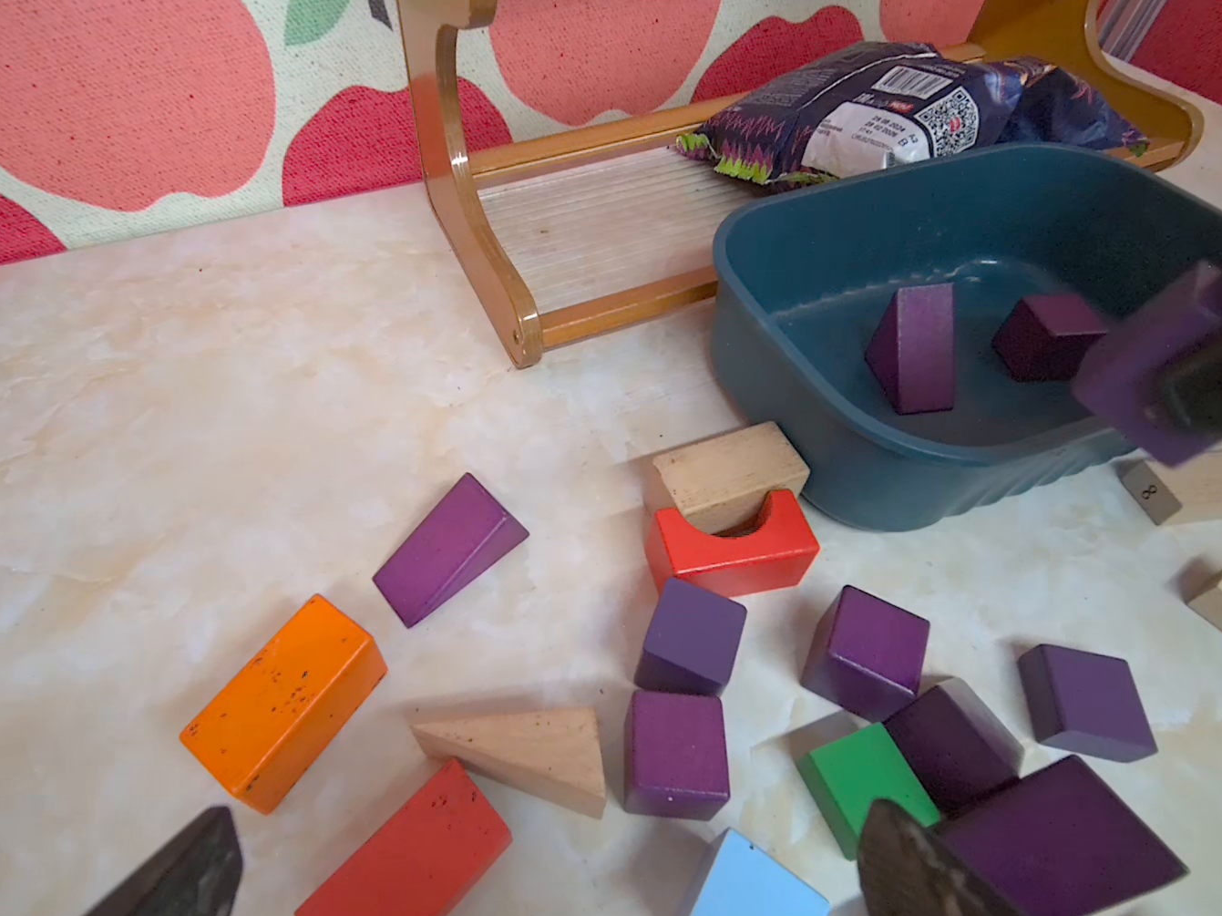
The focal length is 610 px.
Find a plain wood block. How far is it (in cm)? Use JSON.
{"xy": [537, 752], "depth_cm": 19.0}
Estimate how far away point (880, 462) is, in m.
0.226
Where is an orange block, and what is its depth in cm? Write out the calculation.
Location: (288, 703)
Edges: (247, 664), (329, 741)
Size in the image = sqrt((329 - 247)**2 + (741 - 664)**2) = 112 px
Physical size ~ 3.7 cm
Depth = focal length * physical size / size in the image = 610 * 3.7 / 112 = 20.2 cm
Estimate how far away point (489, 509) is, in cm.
25.1
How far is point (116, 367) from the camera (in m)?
0.335
